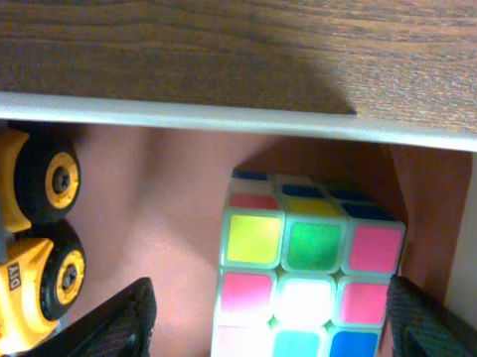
Seen from the hand camera, aiming at the multicoloured puzzle cube located at <311, 244> calls for a shift up.
Taken left-right from the claw, the yellow toy truck located at <15, 248> is located 3.5 inches left.
The lateral move that lines the hand up with the multicoloured puzzle cube located at <311, 244> is 0.6 inches right.
The fingertips will meet the yellow disc located at <64, 163> after a gripper-frame move of 2.8 inches left, 1.1 inches up and 1.3 inches forward.
In the gripper's forward direction, the gap from the tips to the yellow toy truck located at <15, 248> measures 0.9 inches.
